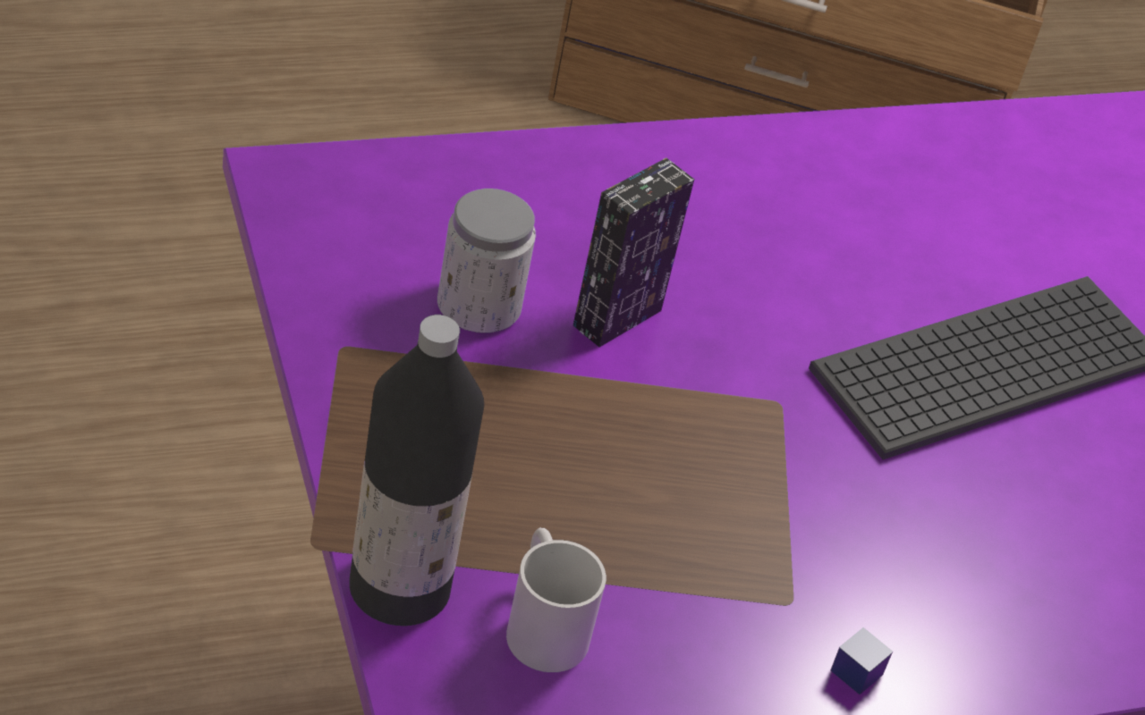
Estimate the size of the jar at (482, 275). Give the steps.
True size ≈ 13.9 cm
Edge pixels: (472, 331), (499, 189)
Size in pixels = √((499 − 472)² + (331 − 189)²) = 145 px
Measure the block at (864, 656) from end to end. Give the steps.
True size ≈ 4.6 cm
Edge pixels: (843, 681), (878, 640)
Size in pixels = √((878 − 843)² + (681 − 640)²) = 54 px
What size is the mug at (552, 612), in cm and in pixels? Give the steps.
True size ≈ 11.1 cm
Edge pixels: (538, 670), (571, 542)
Size in pixels = √((571 − 538)² + (670 − 542)²) = 132 px
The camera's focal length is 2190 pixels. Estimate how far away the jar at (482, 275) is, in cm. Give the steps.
Distance = focal length × true size ÷ size in pixels = 2190 × 13.9 ÷ 145 = 209.9 cm
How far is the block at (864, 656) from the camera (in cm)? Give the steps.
Distance = focal length × true size ÷ size in pixels = 2190 × 4.6 ÷ 54 = 186.6 cm
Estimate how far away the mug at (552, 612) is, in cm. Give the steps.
Distance = focal length × true size ÷ size in pixels = 2190 × 11.1 ÷ 132 = 184.2 cm
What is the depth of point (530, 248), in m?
2.063
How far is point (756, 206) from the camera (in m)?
2.317
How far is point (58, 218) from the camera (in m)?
3.493
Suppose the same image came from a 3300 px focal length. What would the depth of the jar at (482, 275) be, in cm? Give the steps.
Distance = focal length × true size ÷ size in pixels = 3300 × 13.9 ÷ 145 = 316.3 cm
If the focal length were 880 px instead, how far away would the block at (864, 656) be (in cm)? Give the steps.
Distance = focal length × true size ÷ size in pixels = 880 × 4.6 ÷ 54 = 75.0 cm
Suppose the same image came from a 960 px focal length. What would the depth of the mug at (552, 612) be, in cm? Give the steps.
Distance = focal length × true size ÷ size in pixels = 960 × 11.1 ÷ 132 = 80.7 cm
